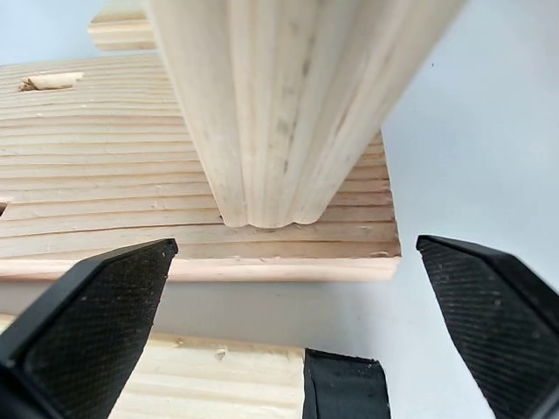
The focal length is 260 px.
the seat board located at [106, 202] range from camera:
11.7 centimetres
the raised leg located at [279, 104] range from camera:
5.1 centimetres
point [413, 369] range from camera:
10.4 centimetres
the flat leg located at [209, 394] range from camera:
8.8 centimetres
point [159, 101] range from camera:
14.6 centimetres
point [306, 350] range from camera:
9.3 centimetres
